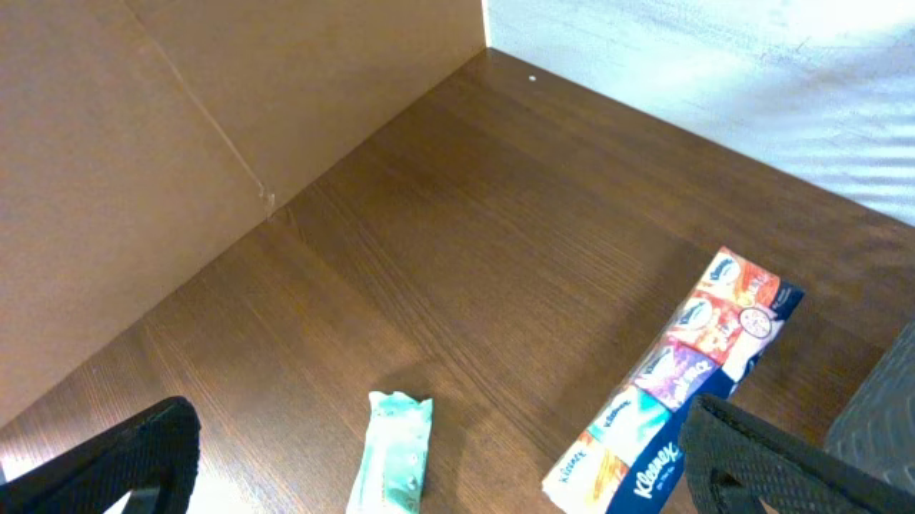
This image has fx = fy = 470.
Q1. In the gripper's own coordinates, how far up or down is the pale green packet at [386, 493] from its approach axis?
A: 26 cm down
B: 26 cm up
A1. A

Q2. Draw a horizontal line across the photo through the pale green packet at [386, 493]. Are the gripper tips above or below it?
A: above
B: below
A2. A

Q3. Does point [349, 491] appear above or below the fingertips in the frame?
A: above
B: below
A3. B

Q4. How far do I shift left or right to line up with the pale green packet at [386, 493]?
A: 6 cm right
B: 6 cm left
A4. B

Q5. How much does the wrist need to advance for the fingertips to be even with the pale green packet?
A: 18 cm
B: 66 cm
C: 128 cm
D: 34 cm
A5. A

